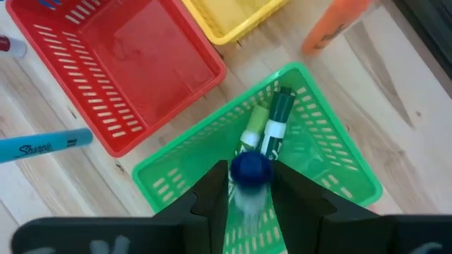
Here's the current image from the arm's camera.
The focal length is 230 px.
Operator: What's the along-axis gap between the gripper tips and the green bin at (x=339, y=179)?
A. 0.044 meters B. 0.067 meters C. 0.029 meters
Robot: B. 0.067 meters
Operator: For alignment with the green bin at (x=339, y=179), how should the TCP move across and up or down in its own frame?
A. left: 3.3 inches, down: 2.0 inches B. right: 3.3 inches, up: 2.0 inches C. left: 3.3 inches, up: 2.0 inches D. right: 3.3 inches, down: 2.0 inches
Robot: D. right: 3.3 inches, down: 2.0 inches
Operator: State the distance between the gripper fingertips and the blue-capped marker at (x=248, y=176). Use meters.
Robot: 0.018 meters
